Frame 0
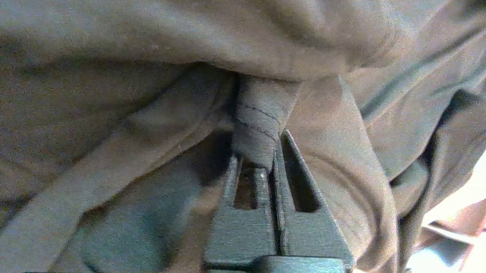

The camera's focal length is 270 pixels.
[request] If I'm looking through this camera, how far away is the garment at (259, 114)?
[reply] 11.2 cm
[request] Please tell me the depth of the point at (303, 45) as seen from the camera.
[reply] 10.8 cm
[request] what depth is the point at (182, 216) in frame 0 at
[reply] 12.3 cm
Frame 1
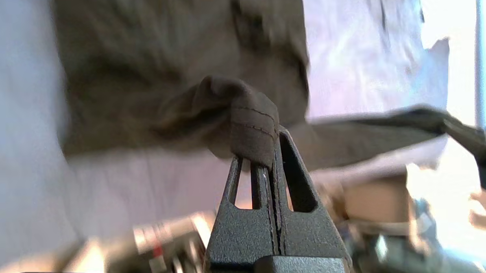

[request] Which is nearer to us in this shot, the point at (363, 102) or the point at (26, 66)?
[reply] the point at (26, 66)
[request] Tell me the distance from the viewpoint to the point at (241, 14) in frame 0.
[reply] 9.3 cm
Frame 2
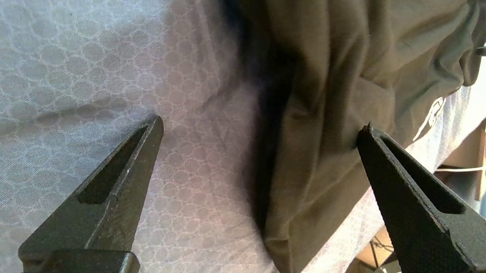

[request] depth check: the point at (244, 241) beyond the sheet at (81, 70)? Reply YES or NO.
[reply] YES
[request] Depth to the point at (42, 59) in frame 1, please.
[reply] 31.0 cm
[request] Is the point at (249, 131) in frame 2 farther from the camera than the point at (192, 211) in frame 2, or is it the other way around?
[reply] the point at (249, 131) in frame 2
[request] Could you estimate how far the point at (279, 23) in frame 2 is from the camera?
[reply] 12.2 cm
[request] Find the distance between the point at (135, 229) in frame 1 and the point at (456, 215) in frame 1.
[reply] 133.0 cm
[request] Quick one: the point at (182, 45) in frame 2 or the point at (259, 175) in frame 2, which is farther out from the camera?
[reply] the point at (259, 175) in frame 2
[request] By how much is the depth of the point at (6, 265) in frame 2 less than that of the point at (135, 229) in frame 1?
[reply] 28.9 cm
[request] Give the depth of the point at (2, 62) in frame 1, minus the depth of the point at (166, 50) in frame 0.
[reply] 19.6 cm
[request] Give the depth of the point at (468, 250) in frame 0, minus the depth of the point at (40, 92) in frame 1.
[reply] 63.5 cm
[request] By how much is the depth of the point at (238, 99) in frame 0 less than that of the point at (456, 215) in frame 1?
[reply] 101.7 cm
